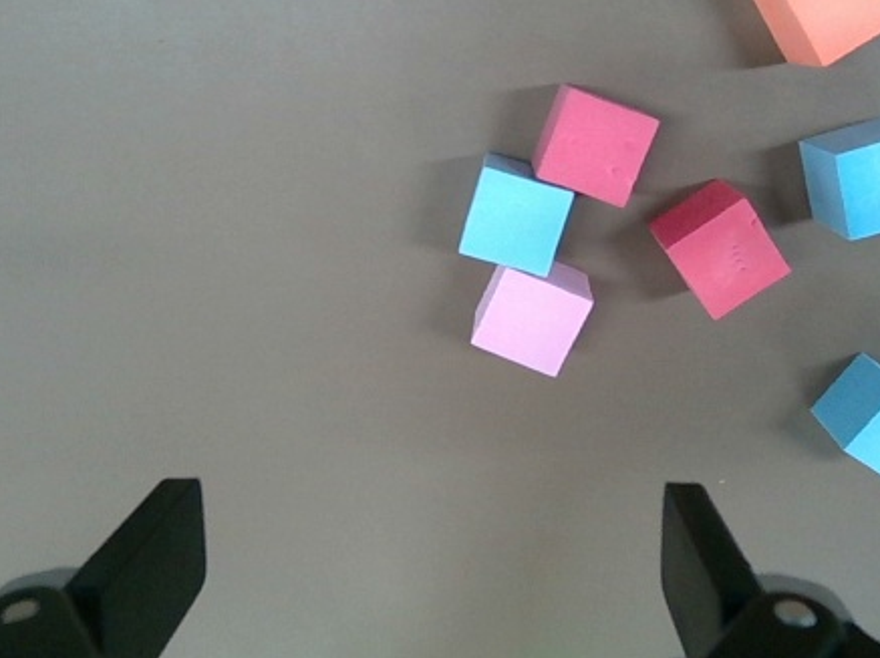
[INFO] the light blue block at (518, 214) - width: 6.1 cm
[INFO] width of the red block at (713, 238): 6.0 cm
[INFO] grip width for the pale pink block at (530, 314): 6.7 cm
